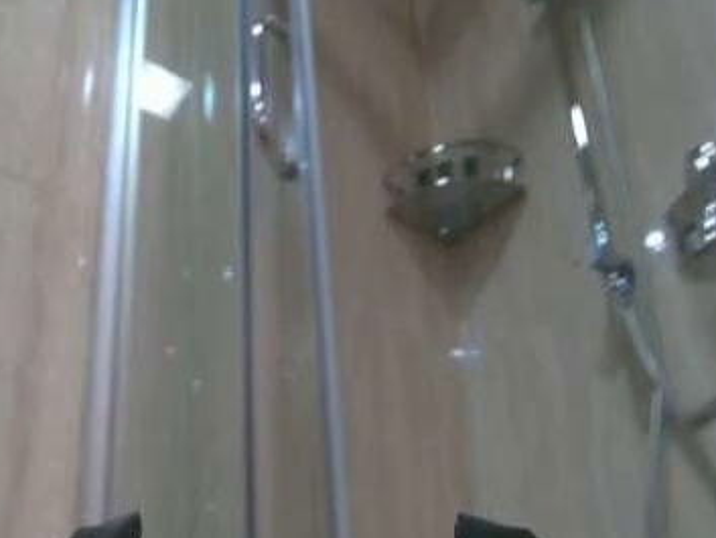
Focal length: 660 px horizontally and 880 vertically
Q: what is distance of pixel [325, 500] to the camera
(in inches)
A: That's 22.0 in.
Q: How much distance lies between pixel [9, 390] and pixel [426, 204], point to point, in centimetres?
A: 96.7 cm
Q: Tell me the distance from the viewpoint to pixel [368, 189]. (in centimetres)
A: Estimated at 151.9 cm.
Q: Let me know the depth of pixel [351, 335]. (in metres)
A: 1.315 m from the camera.
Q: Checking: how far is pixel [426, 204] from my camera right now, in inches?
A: 60.7 in, roughly.
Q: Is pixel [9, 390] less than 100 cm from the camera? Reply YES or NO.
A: YES.
